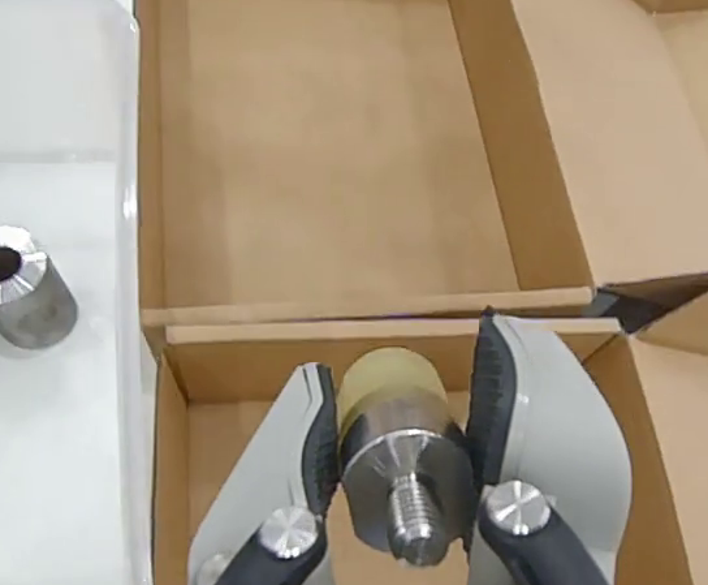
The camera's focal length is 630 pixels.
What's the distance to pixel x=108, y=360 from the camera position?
approx. 12.9 in
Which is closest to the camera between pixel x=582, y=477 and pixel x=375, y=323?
pixel x=582, y=477
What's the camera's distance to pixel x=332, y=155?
approx. 15.7 in
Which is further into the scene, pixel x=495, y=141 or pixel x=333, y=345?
pixel x=495, y=141
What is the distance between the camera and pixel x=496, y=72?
approx. 16.0 in
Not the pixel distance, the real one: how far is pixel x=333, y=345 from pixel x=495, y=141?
approx. 7.9 in
